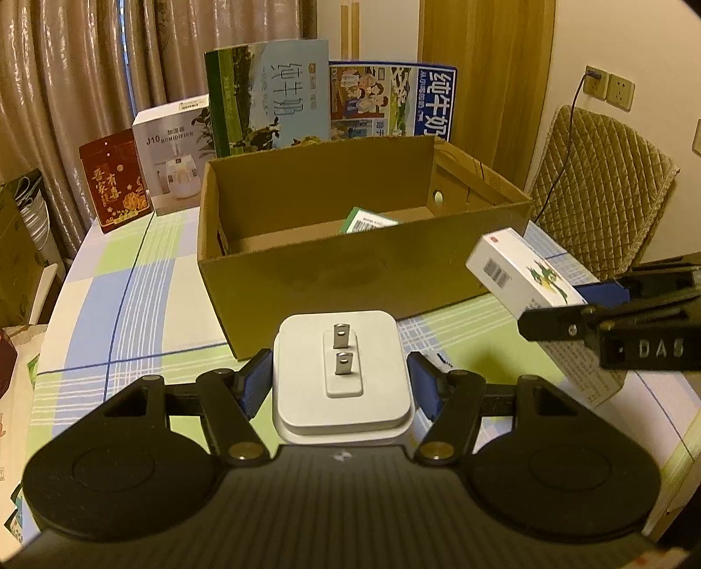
depth check: the point at (345, 368) vs the point at (526, 360), which is farther
The point at (526, 360)
How much distance separates the camera from the point at (433, 42)? Give it in mm.
593 millimetres
What's the distance from my viewpoint to the point at (224, 288)? Give it in mm.
247 millimetres
